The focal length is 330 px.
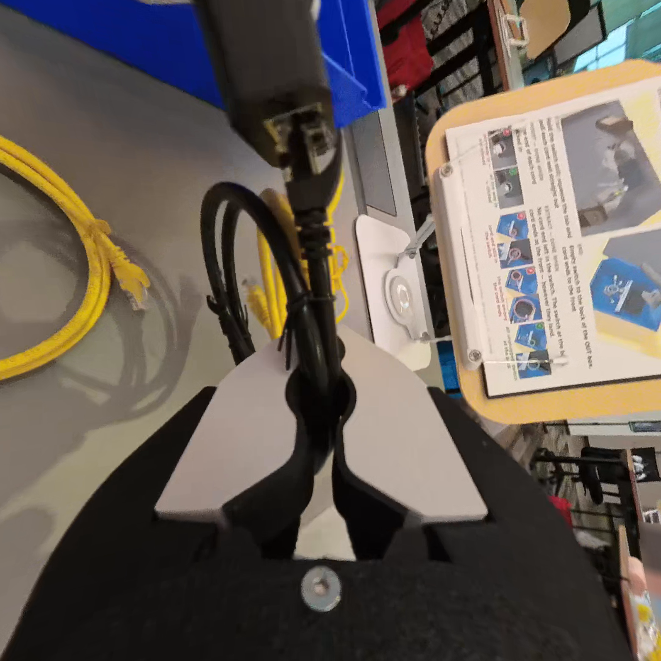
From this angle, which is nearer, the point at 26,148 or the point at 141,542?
the point at 141,542

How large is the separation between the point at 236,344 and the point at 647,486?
6.167 meters

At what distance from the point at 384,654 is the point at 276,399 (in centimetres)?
5.8

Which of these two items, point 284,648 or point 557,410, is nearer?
point 284,648

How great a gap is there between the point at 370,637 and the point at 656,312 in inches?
16.75

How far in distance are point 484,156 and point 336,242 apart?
17.7cm

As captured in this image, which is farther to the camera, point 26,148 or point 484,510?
point 26,148

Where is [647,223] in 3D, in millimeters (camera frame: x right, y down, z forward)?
(304, -101, 339)

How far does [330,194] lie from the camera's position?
82mm

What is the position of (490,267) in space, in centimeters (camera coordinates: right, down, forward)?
(16.4, -6.2, 35.5)

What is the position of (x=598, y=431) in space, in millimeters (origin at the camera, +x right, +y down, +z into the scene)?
(3987, 1532, 4974)

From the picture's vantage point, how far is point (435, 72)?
8.547ft

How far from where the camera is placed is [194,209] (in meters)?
0.276

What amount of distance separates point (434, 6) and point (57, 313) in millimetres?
3797

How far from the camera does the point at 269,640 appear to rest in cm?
4.0

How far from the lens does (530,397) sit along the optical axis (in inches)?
13.45

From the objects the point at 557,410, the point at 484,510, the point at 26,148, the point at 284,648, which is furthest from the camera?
the point at 557,410

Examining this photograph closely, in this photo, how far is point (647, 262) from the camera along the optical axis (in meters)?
0.336

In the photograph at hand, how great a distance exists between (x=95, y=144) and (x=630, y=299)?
0.468m

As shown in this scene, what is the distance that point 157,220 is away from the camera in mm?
250

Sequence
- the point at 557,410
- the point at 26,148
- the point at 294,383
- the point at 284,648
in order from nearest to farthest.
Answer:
the point at 284,648 → the point at 294,383 → the point at 26,148 → the point at 557,410

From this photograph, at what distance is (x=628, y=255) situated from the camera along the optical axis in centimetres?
33.9

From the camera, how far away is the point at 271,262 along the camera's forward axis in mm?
156
